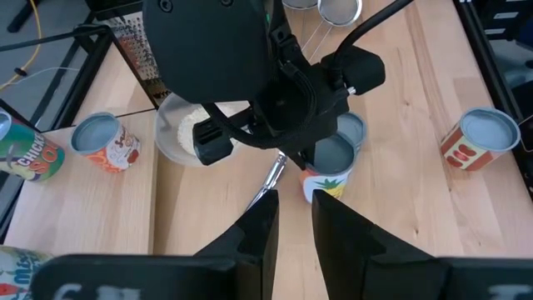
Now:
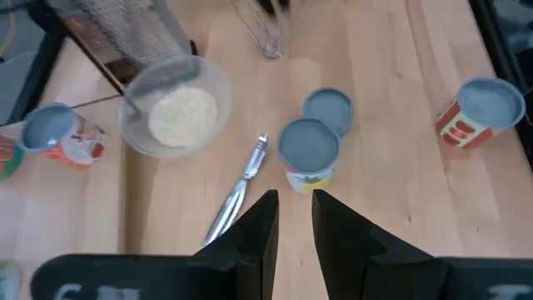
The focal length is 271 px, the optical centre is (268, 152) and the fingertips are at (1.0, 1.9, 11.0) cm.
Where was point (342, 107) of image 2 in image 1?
[356, 127]
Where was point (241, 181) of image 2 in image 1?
[261, 191]
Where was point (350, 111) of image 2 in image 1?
[362, 131]
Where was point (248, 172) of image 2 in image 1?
[268, 183]
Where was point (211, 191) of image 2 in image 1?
[232, 199]
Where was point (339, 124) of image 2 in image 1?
[353, 141]
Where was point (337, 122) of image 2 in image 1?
[352, 139]
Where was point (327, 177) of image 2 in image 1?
[341, 186]
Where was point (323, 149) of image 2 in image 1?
[339, 155]
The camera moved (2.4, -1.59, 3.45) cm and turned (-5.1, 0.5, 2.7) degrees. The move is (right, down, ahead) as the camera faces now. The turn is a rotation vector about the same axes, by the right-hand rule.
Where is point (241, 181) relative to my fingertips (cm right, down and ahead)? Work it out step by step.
In image 1: (261, 191)
Lens distortion: small
Without the rotation = (261, 191) rotated by (5.1, -0.5, -2.7) degrees = (260, 167)
Disparity in x = 260 - 241 = 19 px
Pixels from centre = 260 - 268 = -8 px
Depth = (focal length * move right - pixels from centre * move ahead) / disparity = (271 * 2.4 - (-8) * 3.45) / 19 = (650.4 - (-27.6)) / 19 = 678 / 19 = 35.7 cm
Right of the camera = (x - centre x) * depth / focal length = (241 - 268) * 35.7 / 271 = -3.6 cm
Down from the camera = (y - centre y) * depth / focal length = (181 - 152) * 35.7 / 271 = 3.8 cm
Offset = (right, down, depth) - fingertips = (-3.6, 3.8, 35.7) - (1.0, 1.9, 11.0) = (-4.6, 1.9, 24.7) cm
Between the fingers? no
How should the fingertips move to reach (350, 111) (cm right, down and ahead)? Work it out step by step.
In image 1: (362, 131)
Lens distortion: small
Without the rotation = (362, 131) rotated by (5.1, -0.5, -2.7) degrees = (359, 102)
Disparity in x = 359 - 350 = 9 px, too small to triangulate
Estimated depth ~ 33.8 cm
Right of the camera = (x - centre x) * depth / focal length = (350 - 268) * 33.8 / 271 = 10.2 cm
Down from the camera = (y - centre y) * depth / focal length = (111 - 152) * 33.8 / 271 = -5.1 cm
Offset = (right, down, depth) - fingertips = (10.2, -5.1, 33.8) - (1.0, 1.9, 11.0) = (9.2, -7.0, 22.8) cm
Between the fingers? no
